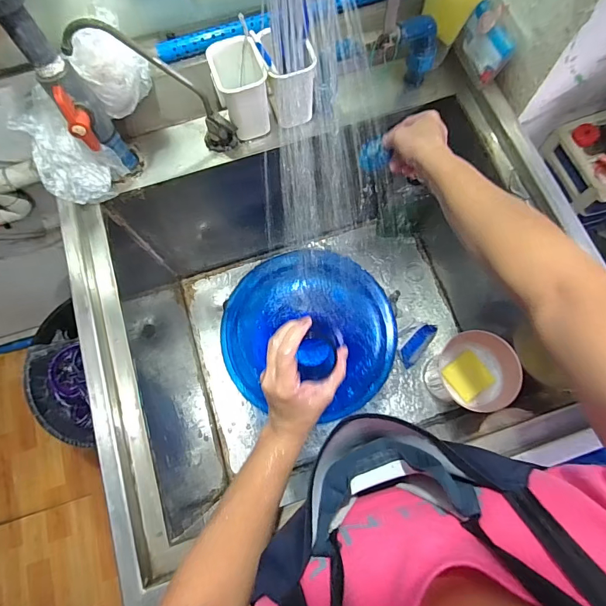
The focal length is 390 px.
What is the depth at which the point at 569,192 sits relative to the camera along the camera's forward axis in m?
0.750

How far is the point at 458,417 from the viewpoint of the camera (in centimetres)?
89.8

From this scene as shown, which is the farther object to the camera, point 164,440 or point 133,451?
point 164,440

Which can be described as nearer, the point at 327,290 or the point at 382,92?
the point at 327,290

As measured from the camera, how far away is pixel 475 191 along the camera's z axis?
0.433 m

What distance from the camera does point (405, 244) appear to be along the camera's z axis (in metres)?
1.021

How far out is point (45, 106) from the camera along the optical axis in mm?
529

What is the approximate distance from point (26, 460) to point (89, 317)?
1.245 meters

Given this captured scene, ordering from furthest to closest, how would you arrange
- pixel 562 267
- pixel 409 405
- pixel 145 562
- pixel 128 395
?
pixel 409 405 → pixel 128 395 → pixel 145 562 → pixel 562 267

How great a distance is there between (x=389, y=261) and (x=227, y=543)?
786 mm

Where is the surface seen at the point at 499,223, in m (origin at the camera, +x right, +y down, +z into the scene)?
(0.204, -0.083, 0.404)

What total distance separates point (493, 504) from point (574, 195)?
27.86 inches

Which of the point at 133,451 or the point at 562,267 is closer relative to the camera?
the point at 562,267

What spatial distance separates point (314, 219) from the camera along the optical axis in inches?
39.99

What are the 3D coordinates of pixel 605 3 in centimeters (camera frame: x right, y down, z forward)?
(36.4, -36.1, 46.9)

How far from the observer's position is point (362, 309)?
532 mm

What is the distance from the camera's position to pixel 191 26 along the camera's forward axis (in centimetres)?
60.9

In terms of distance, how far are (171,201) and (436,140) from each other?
715 millimetres

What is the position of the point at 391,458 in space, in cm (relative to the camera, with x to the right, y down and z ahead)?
(7.3, 13.0, 32.6)

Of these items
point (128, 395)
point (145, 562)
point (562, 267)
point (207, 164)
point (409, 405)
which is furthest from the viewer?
point (409, 405)

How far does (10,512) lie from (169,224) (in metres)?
1.220

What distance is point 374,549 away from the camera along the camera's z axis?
25.5cm

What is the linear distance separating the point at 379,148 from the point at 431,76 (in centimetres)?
25.2
